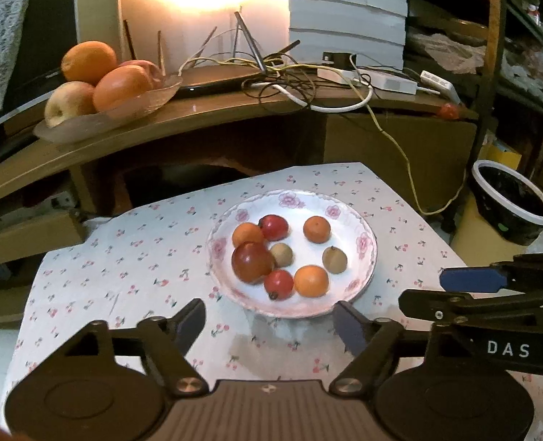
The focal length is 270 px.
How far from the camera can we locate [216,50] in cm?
61.7

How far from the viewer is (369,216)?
358mm

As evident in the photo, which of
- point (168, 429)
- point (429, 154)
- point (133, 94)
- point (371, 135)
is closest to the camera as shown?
point (168, 429)

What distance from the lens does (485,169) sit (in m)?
0.551

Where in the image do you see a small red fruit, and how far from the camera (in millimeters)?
(448, 110), 445 millimeters

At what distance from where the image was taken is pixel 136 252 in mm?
321

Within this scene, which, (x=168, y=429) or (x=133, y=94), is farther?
(x=133, y=94)

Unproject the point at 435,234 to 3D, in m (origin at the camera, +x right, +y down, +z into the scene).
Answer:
(0.227, 0.016, 0.326)

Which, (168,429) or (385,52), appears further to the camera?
(385,52)

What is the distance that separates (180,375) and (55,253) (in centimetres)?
40.3

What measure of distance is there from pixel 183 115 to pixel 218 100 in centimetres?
7.7

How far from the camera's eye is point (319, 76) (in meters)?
0.624

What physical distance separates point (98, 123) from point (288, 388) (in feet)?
1.169

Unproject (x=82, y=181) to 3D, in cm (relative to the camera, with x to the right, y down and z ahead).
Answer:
(-28.5, -6.5, 33.6)

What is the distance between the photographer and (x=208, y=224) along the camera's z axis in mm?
358

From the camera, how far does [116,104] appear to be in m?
0.278

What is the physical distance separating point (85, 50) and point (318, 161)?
435 mm

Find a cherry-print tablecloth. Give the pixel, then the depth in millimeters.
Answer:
[139, 262], 307 millimeters

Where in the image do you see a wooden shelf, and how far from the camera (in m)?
[230,110], 0.352 m

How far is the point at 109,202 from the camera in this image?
40.1 cm
